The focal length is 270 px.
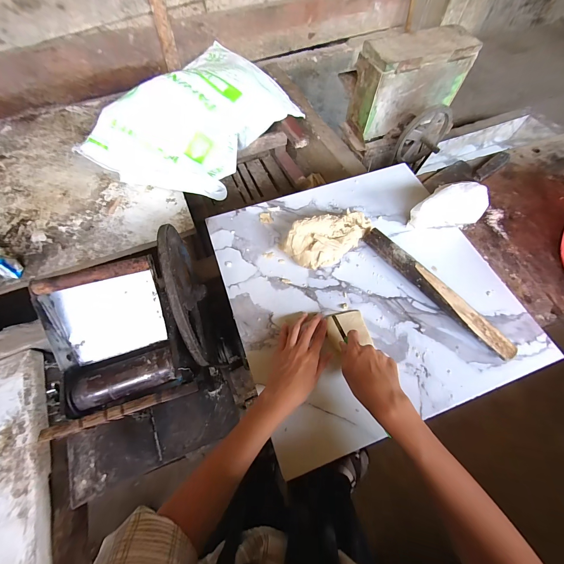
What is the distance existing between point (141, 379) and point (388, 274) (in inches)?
18.45

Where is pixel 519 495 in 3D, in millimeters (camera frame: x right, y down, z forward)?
(952, 854, 1090)

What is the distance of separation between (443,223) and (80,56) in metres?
1.39

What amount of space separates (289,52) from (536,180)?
50.79 inches

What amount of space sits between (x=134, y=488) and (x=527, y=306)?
4.421 ft

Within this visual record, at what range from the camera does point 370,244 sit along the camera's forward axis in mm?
527

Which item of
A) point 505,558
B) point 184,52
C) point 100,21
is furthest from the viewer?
point 184,52

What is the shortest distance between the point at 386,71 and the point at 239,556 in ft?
3.58

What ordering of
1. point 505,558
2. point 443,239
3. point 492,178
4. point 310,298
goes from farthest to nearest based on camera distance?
point 492,178 > point 443,239 > point 310,298 > point 505,558

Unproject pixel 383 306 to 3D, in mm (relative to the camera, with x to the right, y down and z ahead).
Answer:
(184, 45, 494)

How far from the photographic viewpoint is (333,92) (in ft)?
5.49

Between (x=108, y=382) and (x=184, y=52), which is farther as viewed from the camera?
(x=184, y=52)

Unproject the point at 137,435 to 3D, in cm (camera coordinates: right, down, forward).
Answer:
(-31.9, 33.8, 59.9)

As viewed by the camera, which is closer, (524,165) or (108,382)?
(108,382)

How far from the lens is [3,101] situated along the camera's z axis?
1.03 metres

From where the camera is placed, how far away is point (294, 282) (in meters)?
0.52

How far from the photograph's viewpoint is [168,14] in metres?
1.06

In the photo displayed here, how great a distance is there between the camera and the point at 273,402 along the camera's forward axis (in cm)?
36.7

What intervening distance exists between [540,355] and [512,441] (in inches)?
39.67

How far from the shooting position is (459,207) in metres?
0.53

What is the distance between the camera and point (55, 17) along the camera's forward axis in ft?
3.06

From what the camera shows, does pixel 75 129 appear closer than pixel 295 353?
No

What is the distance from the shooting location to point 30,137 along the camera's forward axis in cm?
99.1
